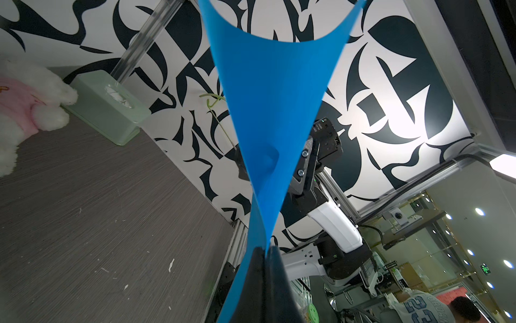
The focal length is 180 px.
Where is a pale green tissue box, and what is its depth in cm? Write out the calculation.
Position in the image: (106, 106)
Edges: (91, 126), (121, 84)
Apparent size = √((121 - 91)² + (126 - 84)²) = 52 px
Real size ≈ 15.6 cm
Depth = focal length × real size / apparent size = 180 × 15.6 / 52 = 54.0 cm
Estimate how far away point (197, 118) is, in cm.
73.6
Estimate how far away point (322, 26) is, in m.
0.599
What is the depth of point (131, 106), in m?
0.591
